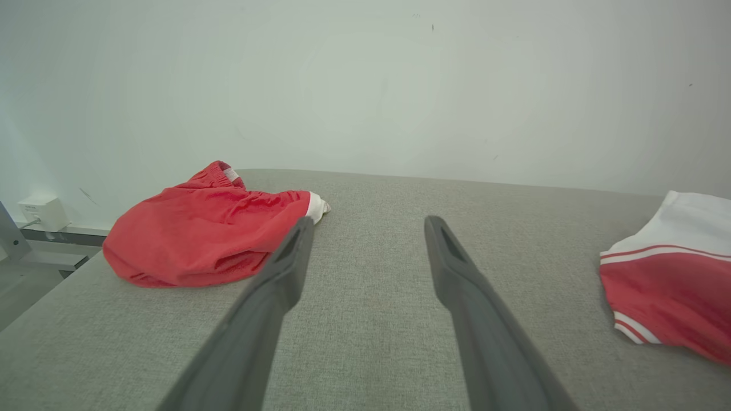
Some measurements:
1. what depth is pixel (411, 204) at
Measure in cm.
Maybe 38.6 cm.
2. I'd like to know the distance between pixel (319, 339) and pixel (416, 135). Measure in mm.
Around 518 mm.
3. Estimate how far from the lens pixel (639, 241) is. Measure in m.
It's 0.264 m away.
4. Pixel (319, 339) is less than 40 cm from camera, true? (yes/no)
yes
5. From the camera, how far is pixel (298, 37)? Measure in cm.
Estimated at 54.1 cm.
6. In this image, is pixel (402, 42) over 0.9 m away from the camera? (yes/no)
no
